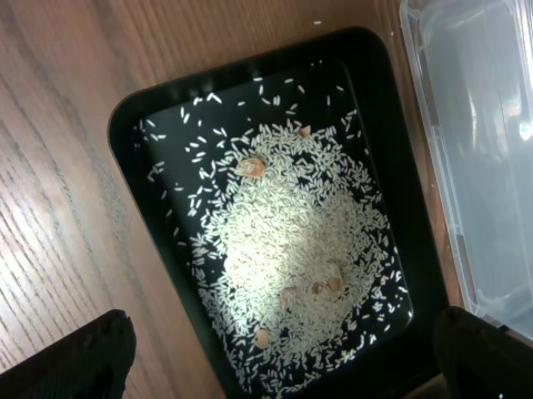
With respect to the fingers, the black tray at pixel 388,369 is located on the right.
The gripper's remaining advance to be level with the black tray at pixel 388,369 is 151mm.
